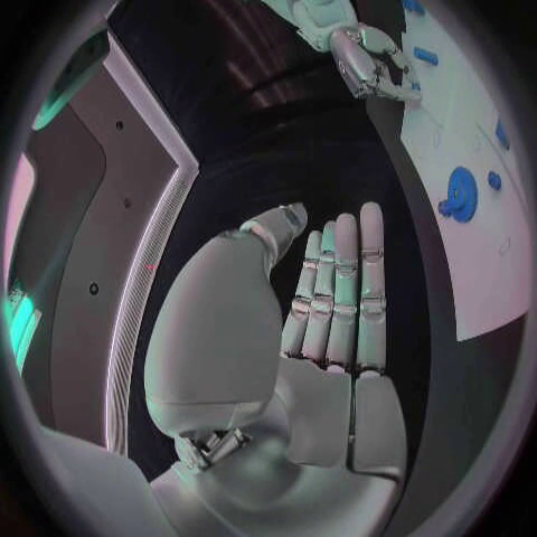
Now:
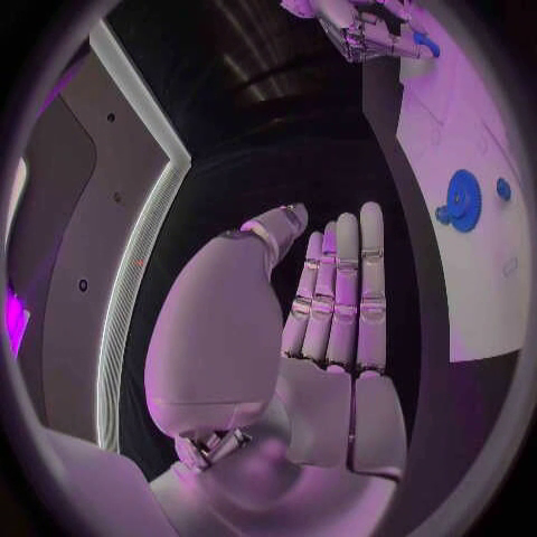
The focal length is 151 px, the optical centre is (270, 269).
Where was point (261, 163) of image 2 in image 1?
[268, 168]
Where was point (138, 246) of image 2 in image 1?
[147, 251]
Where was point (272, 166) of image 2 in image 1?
[279, 170]
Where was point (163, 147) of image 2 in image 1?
[172, 154]
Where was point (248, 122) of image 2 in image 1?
[254, 128]
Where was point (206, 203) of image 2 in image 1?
[215, 207]
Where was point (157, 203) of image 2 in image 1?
[166, 208]
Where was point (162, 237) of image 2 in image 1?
[172, 242]
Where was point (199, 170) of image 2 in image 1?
[207, 176]
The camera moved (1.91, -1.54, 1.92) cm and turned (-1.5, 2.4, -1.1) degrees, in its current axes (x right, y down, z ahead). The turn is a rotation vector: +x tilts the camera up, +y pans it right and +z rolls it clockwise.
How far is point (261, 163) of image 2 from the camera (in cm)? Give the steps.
Match in image 1: (268, 168)
Lens distortion: too large to triangulate
Depth by eye ≈ 88.3 cm
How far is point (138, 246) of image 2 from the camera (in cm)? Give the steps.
Match in image 1: (147, 251)
Lens distortion: too large to triangulate
Depth by eye ≈ 98.8 cm
